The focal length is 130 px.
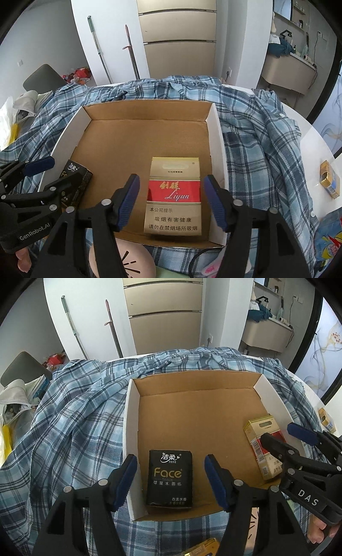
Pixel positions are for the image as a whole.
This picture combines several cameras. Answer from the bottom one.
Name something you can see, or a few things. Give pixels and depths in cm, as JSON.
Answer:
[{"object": "blue plaid shirt", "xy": [70, 423], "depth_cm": 16.1}, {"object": "red-and-gold cigarette pack", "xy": [258, 435], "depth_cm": 15.0}, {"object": "black Face tissue pack", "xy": [170, 479], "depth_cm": 12.6}, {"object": "cardboard box", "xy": [199, 415], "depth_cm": 19.4}]

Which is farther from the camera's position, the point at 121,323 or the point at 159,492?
the point at 121,323

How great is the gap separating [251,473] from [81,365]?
409mm

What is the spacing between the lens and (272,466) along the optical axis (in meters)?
0.124

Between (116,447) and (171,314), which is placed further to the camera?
(171,314)

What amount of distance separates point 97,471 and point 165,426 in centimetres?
11.6

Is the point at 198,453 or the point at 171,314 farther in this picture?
the point at 171,314

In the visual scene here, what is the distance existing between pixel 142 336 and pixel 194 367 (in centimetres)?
81.4

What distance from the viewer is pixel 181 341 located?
908mm

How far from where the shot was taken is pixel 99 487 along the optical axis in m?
0.066

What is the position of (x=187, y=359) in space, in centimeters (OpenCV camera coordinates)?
(3.2, -12.7, 24.3)

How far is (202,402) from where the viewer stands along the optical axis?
206 mm

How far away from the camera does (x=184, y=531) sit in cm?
11.4

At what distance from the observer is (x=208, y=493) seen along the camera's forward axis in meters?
0.136

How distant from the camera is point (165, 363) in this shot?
0.801ft

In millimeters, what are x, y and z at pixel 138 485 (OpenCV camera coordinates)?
(-35, 68, 128)

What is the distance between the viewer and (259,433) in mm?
151

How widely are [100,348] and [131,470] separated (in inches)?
64.36
